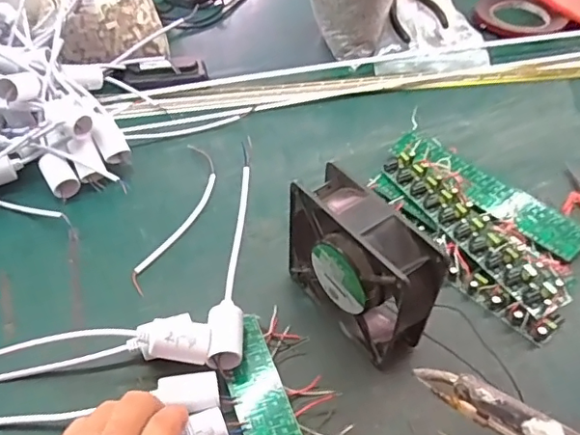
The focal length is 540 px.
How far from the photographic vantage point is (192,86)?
671 mm

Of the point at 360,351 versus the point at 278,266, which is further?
the point at 278,266

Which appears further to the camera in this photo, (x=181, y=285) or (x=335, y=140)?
(x=335, y=140)

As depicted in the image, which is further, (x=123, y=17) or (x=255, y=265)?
(x=123, y=17)

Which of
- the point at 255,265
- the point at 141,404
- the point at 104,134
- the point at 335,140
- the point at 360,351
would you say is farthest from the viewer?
the point at 335,140

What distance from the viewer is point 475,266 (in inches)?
19.11

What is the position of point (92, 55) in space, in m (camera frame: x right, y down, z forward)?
(-0.250, -0.204, 0.672)

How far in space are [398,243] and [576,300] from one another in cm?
21.4

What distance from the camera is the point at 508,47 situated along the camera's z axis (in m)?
0.753

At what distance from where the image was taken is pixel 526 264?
47.2cm

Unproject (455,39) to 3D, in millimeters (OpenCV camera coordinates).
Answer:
(214, -234, 753)

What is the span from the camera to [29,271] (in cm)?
47.4

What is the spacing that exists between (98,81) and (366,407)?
1.512 feet

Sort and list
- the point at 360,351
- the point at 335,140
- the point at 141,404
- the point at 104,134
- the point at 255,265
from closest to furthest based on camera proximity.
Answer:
the point at 141,404 < the point at 360,351 < the point at 255,265 < the point at 104,134 < the point at 335,140

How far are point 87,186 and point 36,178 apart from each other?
0.055 meters

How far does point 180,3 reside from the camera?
834mm

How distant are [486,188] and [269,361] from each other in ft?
0.941

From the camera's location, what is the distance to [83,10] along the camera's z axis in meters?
0.630

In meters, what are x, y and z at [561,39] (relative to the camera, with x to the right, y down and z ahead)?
(0.354, -0.234, 0.770)

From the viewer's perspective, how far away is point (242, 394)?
0.391 m

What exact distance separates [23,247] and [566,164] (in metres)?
0.560

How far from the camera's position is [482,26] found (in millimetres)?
808

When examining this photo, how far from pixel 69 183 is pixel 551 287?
0.450 metres
